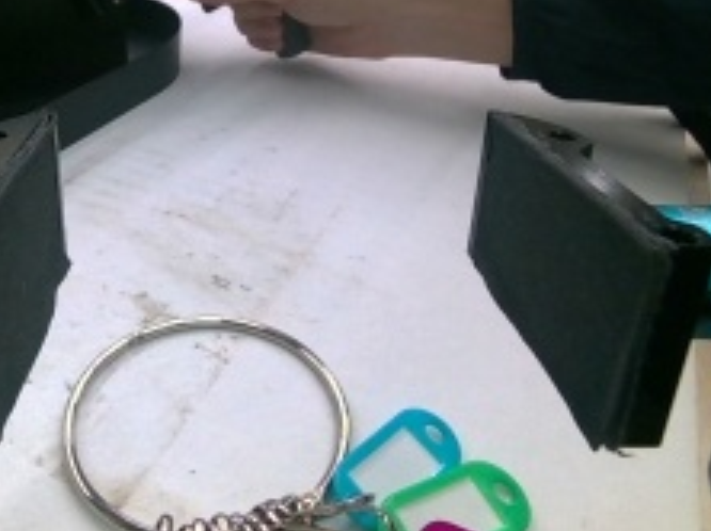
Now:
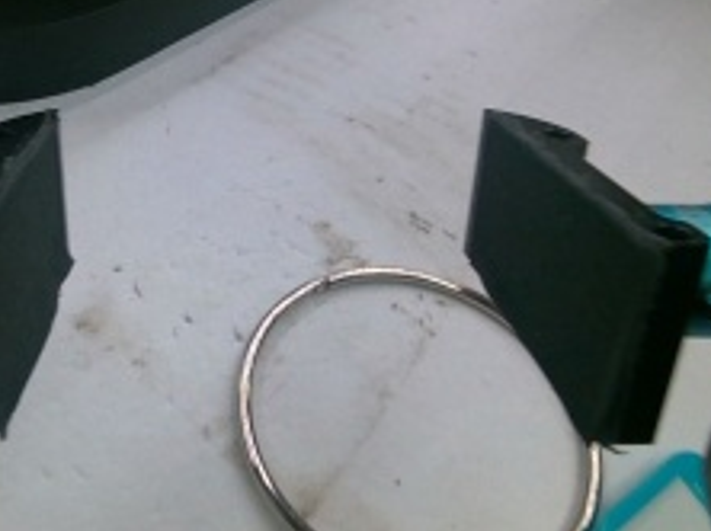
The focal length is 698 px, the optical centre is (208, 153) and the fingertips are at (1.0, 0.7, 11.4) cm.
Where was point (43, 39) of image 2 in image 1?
out of view
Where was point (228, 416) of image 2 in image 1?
[58, 446]
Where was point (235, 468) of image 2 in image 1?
[62, 483]
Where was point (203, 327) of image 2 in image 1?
[39, 385]
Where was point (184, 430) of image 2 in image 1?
[20, 461]
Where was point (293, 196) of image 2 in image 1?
[117, 277]
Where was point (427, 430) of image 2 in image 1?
[218, 431]
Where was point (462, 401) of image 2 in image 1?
[248, 406]
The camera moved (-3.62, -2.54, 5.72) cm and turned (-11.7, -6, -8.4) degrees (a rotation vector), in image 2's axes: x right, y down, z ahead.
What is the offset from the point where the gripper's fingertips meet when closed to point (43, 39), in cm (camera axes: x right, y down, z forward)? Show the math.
In image 1: out of view, so can't triangulate
Depth ≈ 23.5 cm
Right of the camera = (x - centre x) · depth / focal length = (43 - 208) · 23.5 / 698 = -5.6 cm
Down from the camera = (y - centre y) · depth / focal length = (39 - 153) · 23.5 / 698 = -3.8 cm
Offset = (right, down, depth) - fingertips = (-5.6, -3.8, 23.5) - (1.0, 0.7, 11.4) = (-6.6, -4.5, 12.1) cm
Would the fingertips close on that exact spot? no
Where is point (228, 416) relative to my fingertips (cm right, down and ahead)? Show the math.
In image 1: (58, 446)
Lens distortion: small
Corrected for the turn = (58, 446) rotated by (11.7, 6, 8.4) degrees = (111, 269)
Disparity in y = 269 - 416 = -147 px
Pixels from centre = 269 - 153 = 116 px
Depth = (focal length · move down - pixels from centre · move ahead) / disparity = (698 · (-2.54) - 116 · 5.72) / (-147) = (-1772.92 - 663.52) / (-147) = -2436.44 / (-147) = 16.6 cm
Right of the camera = (x - centre x) · depth / focal length = (228 - 208) · 16.6 / 698 = 0.5 cm
Down from the camera = (y - centre y) · depth / focal length = (416 - 153) · 16.6 / 698 = 6.3 cm
Offset = (right, down, depth) - fingertips = (0.5, 6.3, 16.6) - (1.0, 0.7, 11.4) = (-0.5, 5.6, 5.2) cm
Would the fingertips close on that exact spot? no
